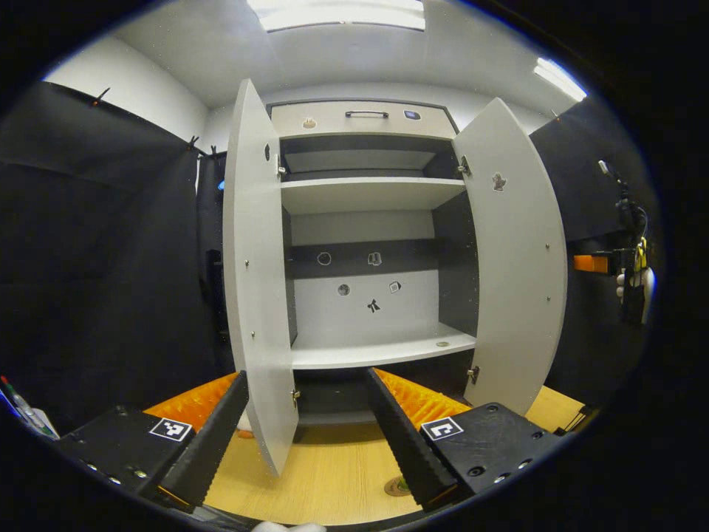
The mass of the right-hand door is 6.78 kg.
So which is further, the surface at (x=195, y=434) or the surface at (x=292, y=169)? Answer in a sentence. The surface at (x=292, y=169) is more distant.
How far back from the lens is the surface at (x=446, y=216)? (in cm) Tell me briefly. Depth: 68.1 cm.
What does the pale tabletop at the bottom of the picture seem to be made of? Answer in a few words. Light wood or wood laminate
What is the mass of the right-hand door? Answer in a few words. 6.78 kg
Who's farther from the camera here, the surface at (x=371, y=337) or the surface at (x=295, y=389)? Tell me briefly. The surface at (x=371, y=337), by depth.
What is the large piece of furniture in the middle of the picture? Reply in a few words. A cabinet with open doors
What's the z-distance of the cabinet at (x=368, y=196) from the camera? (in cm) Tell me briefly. Depth: 58.3 cm.
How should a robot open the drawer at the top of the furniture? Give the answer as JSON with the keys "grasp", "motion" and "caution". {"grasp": "close the jaws around the dark bar handle", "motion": "pull straight out, slowly", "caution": "avoid bumping the doors on either side"}
